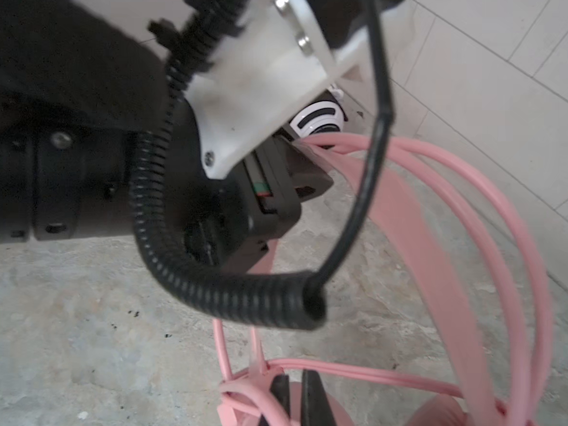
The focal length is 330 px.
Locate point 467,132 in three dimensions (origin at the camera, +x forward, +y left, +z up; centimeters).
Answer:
(51.8, -30.0, 12.3)

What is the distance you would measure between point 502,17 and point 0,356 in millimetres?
711

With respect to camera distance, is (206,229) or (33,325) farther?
(33,325)

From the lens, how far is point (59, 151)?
3.87 inches

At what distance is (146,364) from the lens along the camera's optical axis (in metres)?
0.38

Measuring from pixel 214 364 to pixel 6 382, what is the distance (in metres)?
0.22

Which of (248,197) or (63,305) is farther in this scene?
(63,305)

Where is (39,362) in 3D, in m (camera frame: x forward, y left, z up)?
(0.371, 0.268, -0.153)

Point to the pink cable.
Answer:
[349,376]

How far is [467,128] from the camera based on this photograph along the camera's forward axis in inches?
20.30

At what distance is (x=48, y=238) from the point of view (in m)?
0.11

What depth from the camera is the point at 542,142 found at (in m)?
0.44

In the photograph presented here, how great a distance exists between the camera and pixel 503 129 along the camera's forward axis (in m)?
0.47

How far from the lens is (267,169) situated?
135 millimetres

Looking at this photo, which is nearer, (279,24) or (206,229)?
(279,24)

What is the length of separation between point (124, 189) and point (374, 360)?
37.8 centimetres

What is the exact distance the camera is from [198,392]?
37.0 cm

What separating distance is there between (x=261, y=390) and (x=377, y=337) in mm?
371
